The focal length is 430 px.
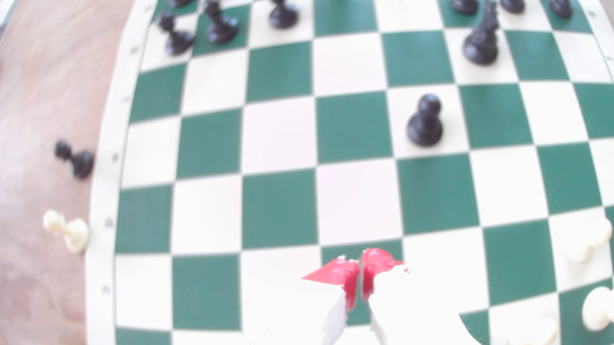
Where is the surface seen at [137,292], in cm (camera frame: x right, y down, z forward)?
(-8.8, 6.1, 19.7)

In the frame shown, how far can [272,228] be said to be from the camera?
198 millimetres

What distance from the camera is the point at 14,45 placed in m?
0.305

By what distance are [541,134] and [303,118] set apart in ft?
0.412

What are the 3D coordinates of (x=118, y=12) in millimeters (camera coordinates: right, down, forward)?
(-145, -123, 276)

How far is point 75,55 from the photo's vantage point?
27.0 centimetres

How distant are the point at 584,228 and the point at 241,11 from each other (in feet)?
0.770

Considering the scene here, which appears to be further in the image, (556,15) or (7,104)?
(7,104)

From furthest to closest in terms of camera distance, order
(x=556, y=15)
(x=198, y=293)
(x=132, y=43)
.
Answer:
(x=132, y=43)
(x=556, y=15)
(x=198, y=293)

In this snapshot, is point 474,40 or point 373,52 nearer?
point 474,40

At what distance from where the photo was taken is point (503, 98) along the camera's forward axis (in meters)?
0.204

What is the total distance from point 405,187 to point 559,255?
0.283ft

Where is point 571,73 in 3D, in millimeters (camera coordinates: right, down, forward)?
(155, -59, 202)

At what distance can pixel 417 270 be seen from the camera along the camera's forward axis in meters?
0.180

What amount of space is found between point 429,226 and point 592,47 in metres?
0.168

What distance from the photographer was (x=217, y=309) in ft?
0.616

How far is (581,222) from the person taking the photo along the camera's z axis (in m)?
0.173

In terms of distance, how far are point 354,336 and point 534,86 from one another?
0.162 meters

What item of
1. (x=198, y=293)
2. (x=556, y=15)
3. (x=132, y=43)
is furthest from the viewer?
(x=132, y=43)

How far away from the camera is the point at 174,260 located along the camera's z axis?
200 millimetres

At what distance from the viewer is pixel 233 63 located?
0.775ft

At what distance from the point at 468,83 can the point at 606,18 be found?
0.477 feet

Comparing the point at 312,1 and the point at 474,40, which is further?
the point at 312,1
